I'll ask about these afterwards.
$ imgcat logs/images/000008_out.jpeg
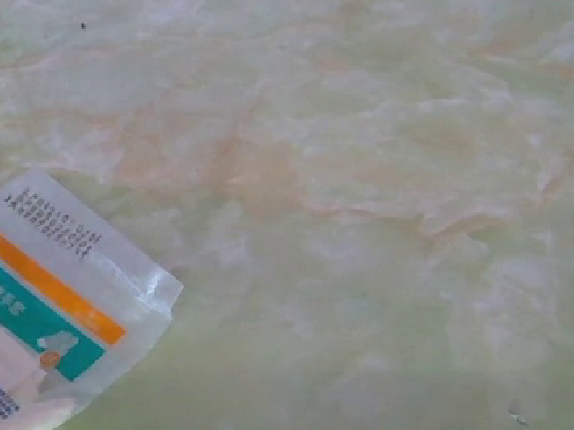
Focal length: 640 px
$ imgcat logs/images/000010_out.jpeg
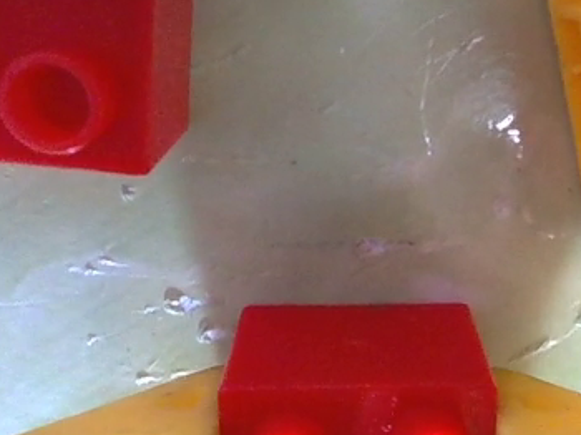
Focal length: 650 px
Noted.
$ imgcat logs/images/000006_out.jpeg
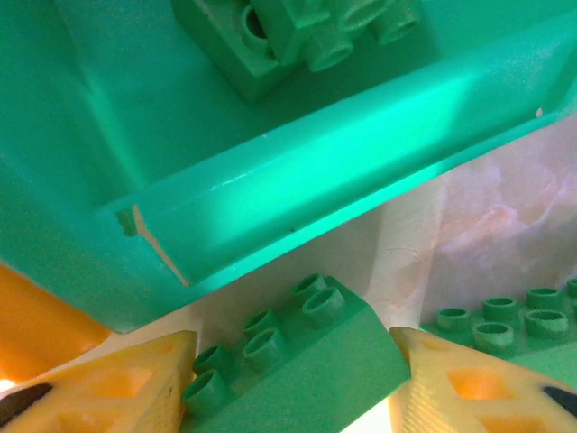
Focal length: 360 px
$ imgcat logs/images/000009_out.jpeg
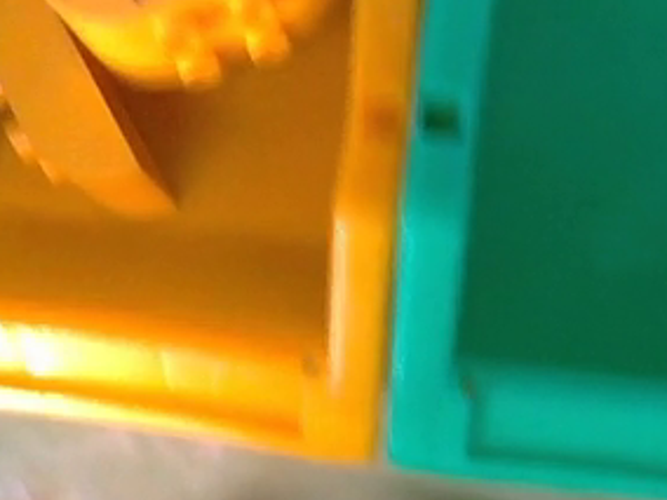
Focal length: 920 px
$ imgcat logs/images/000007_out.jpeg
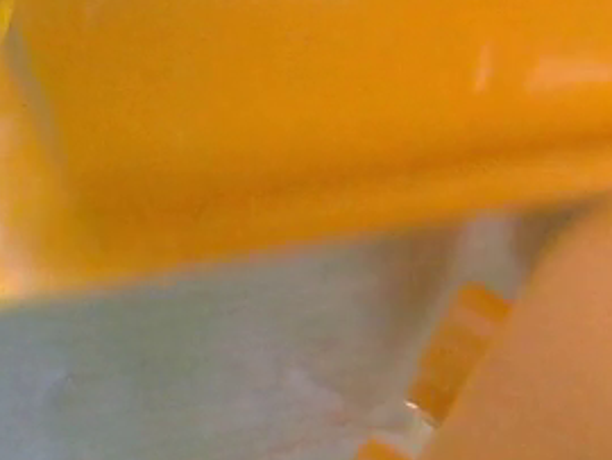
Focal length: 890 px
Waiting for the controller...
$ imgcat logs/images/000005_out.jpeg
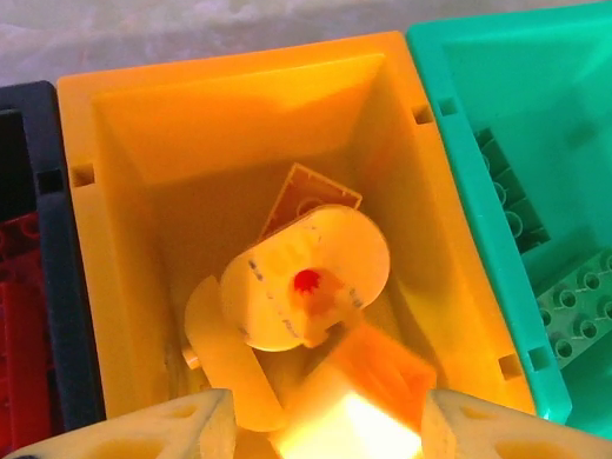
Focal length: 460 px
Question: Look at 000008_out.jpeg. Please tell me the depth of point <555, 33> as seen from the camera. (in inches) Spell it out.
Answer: twelve inches

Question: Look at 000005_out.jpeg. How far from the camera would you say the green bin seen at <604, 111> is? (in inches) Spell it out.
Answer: nine inches

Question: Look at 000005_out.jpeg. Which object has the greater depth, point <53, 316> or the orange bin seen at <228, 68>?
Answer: the orange bin seen at <228, 68>

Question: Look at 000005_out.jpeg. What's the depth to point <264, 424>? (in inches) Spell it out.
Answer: seven inches

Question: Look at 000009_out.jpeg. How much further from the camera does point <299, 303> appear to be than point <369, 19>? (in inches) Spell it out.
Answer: three inches

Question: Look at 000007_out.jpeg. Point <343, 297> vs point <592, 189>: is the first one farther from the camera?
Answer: yes

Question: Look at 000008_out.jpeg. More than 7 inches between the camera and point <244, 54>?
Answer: yes

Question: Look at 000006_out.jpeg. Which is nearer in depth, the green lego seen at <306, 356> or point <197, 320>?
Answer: the green lego seen at <306, 356>

